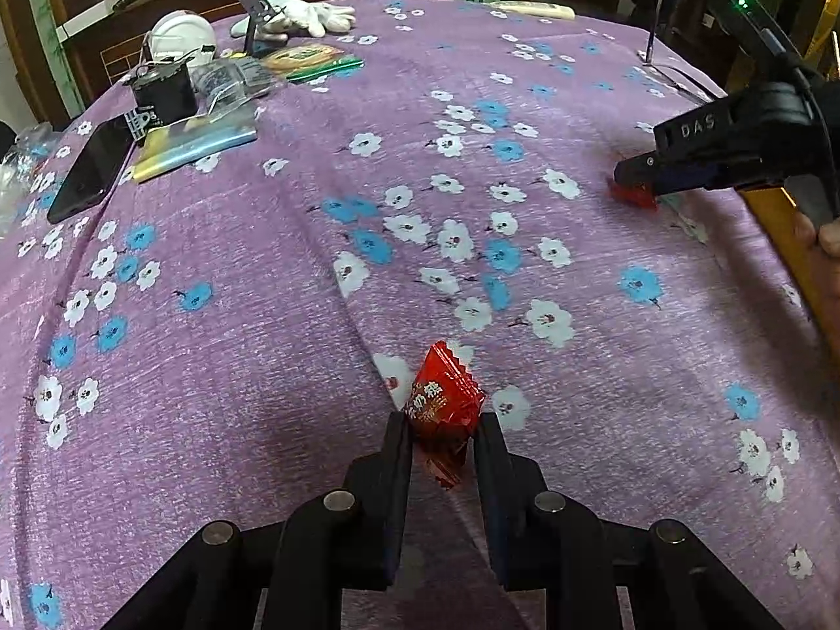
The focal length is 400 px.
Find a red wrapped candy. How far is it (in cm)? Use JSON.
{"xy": [443, 408], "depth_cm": 11.0}
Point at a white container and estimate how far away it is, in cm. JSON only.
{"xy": [183, 35], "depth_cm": 28.8}
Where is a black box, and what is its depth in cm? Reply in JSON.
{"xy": [163, 91], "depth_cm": 25.1}
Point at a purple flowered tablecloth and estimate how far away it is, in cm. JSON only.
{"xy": [250, 391], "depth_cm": 15.7}
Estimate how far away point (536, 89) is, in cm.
32.8
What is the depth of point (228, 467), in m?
0.138
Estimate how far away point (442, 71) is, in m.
0.335
